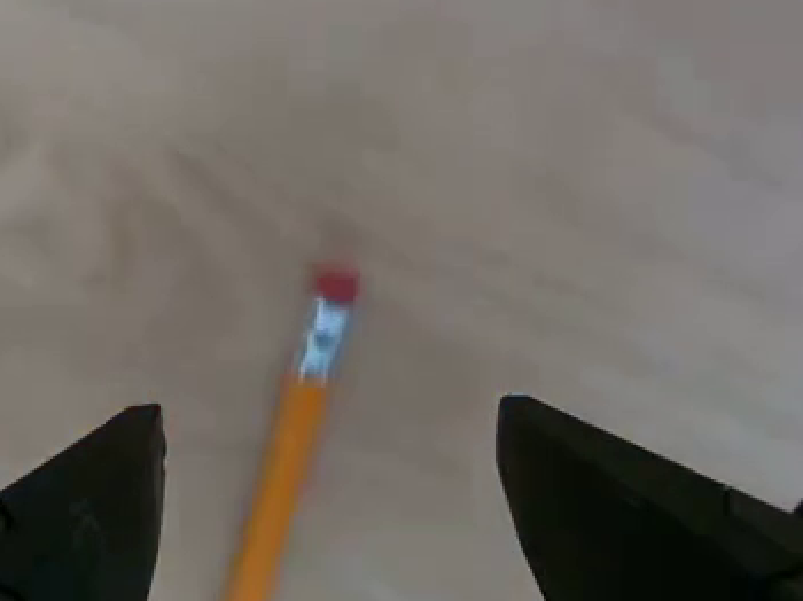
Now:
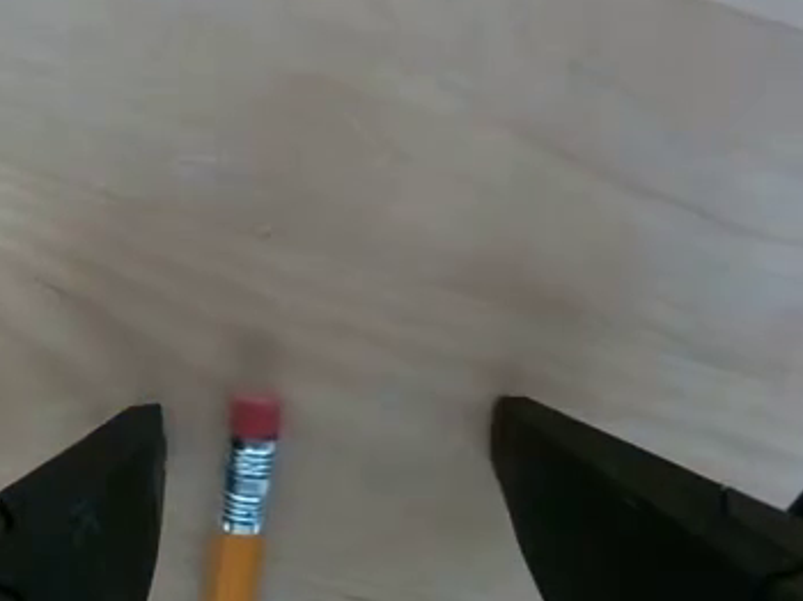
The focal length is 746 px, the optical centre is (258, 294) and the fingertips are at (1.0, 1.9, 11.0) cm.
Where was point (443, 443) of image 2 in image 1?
[487, 327]
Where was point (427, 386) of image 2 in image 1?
[479, 277]
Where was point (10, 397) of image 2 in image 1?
[135, 246]
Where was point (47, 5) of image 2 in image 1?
out of view
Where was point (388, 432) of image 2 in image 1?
[442, 311]
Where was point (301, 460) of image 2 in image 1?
[369, 325]
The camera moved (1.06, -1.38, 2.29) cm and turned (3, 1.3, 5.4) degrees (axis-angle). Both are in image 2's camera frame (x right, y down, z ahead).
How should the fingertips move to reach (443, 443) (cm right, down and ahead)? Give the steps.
In image 1: (487, 327)
Lens distortion: small
Corrected for the turn = (487, 327) rotated by (-3, -1.3, -5.4) degrees = (473, 345)
Disparity in y = 345 - 443 = -98 px
Pixels from centre = 345 - 294 = 51 px
Depth = (focal length * move down - pixels from centre * move ahead) / disparity = (746 * (-1.38) - 51 * 2.29) / (-98) = (-1029.48 - 116.79) / (-98) = -1146.27 / (-98) = 11.7 cm
Right of the camera = (x - centre x) * depth / focal length = (443 - 258) * 11.7 / 746 = 2.9 cm
Down from the camera = (y - centre y) * depth / focal length = (443 - 294) * 11.7 / 746 = 2.3 cm
Offset = (right, down, depth) - fingertips = (2.9, 2.3, 11.7) - (1.0, 1.9, 11.0) = (1.9, 0.4, 0.7) cm
Between the fingers? maybe
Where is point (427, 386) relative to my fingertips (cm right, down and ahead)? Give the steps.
In image 1: (479, 277)
Lens distortion: small
Corrected for the turn = (479, 277) rotated by (-3, -1.3, -5.4) degrees = (460, 296)
Disparity in y = 296 - 386 = -90 px
Pixels from centre = 296 - 294 = 2 px
Depth = (focal length * move down - pixels from centre * move ahead) / disparity = (746 * (-1.38) - 2 * 2.29) / (-90) = (-1029.48 - 4.58) / (-90) = -1034.06 / (-90) = 11.5 cm
Right of the camera = (x - centre x) * depth / focal length = (427 - 258) * 11.5 / 746 = 2.6 cm
Down from the camera = (y - centre y) * depth / focal length = (386 - 294) * 11.5 / 746 = 1.4 cm
Offset = (right, down, depth) - fingertips = (2.6, 1.4, 11.5) - (1.0, 1.9, 11.0) = (1.6, -0.5, 0.5) cm
Between the fingers? maybe
